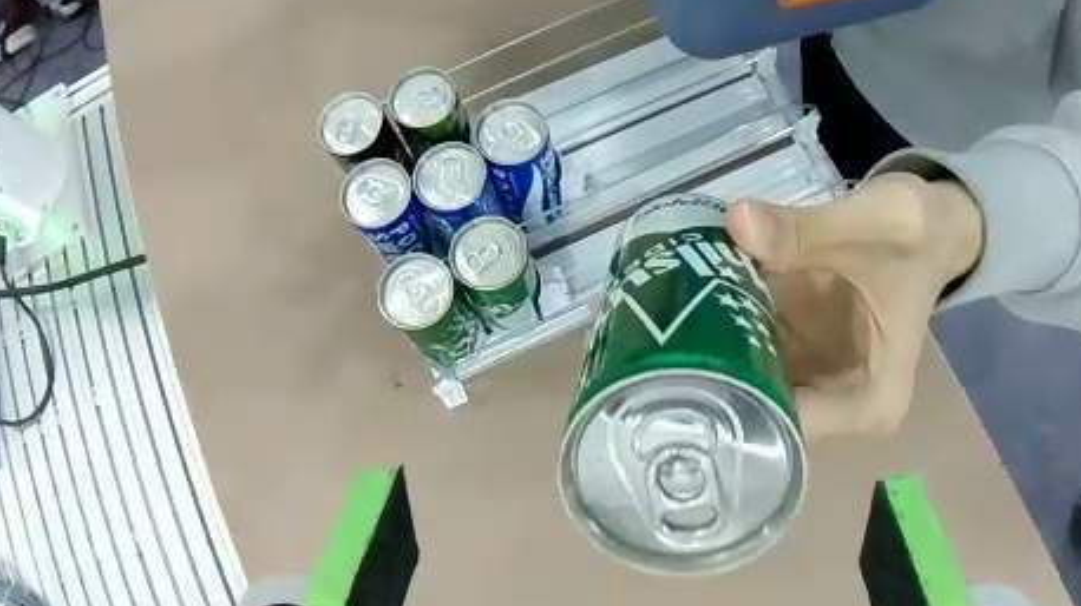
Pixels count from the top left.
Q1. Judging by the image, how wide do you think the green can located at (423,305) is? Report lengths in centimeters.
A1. about 4.5 cm

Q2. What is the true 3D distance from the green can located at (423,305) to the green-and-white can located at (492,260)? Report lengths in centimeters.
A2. about 5.4 cm

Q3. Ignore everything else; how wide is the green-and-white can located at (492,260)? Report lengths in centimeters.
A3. about 4.8 cm

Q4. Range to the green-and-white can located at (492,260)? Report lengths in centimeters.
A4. about 55.1 cm

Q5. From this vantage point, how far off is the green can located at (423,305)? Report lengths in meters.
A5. about 0.542 m

